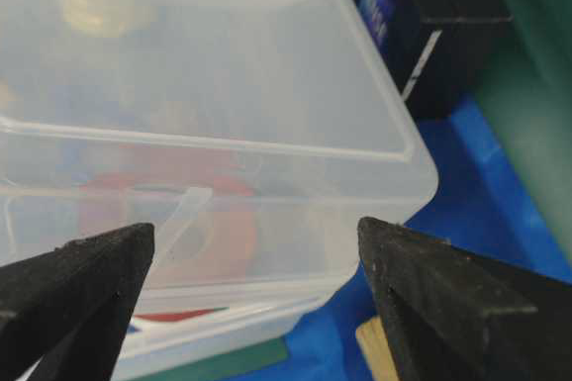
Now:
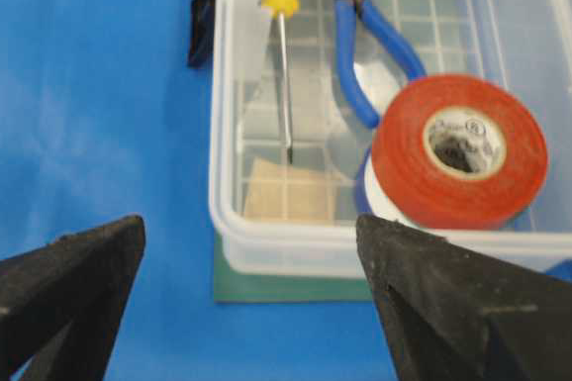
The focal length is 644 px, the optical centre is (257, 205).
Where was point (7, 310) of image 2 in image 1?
on the gripper
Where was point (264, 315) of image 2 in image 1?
out of view
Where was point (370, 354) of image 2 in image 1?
out of view
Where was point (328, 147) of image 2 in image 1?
hidden
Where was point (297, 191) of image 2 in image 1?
hidden
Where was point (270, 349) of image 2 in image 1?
out of view
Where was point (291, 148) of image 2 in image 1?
hidden
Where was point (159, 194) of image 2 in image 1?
out of view
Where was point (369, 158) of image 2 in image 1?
hidden
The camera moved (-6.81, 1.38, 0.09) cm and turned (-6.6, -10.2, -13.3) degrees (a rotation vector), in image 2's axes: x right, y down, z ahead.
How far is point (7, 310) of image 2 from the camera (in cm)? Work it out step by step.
Same point in image 1: it moves with the camera, so can't triangulate
Depth by eye ≈ 8.9 cm
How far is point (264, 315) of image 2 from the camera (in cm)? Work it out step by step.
Same point in image 1: out of view, so can't triangulate
Depth by eye ≈ 33.3 cm
